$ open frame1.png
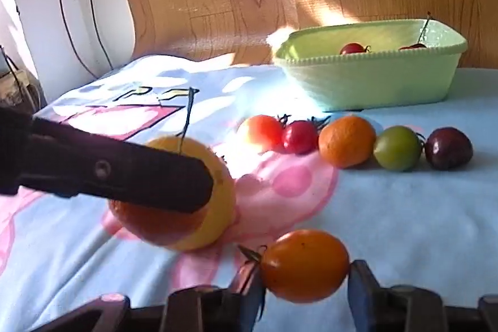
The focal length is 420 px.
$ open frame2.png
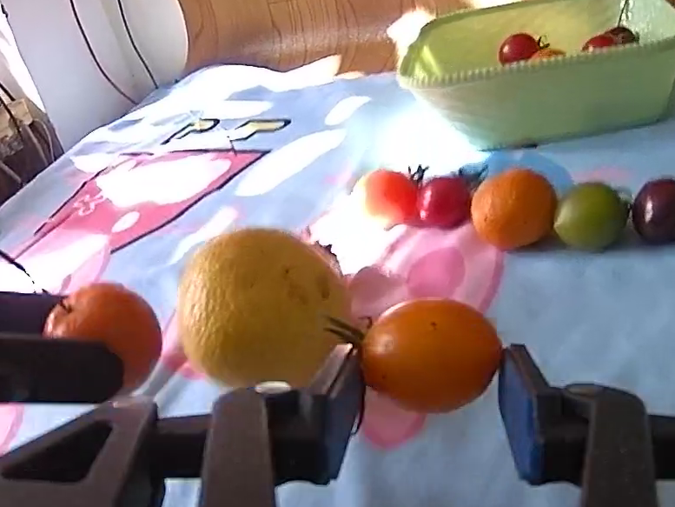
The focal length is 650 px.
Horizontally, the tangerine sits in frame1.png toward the right.
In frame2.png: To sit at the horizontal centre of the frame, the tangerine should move left.
